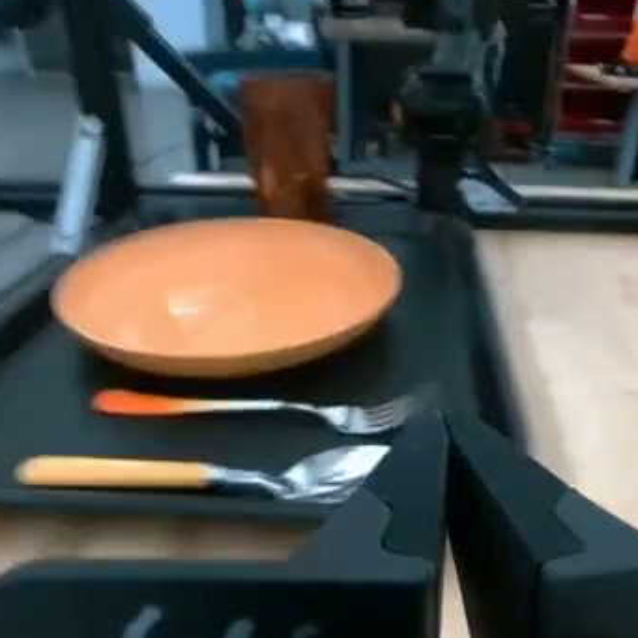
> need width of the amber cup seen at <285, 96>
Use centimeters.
About 7.5 centimeters.
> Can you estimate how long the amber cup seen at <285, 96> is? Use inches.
About 4.9 inches.
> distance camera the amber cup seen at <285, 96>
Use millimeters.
About 519 millimeters.
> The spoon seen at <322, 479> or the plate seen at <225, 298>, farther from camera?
The plate.
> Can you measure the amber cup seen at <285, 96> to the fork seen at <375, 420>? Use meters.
About 0.308 meters.
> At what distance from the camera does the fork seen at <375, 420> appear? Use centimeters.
About 35.9 centimeters.
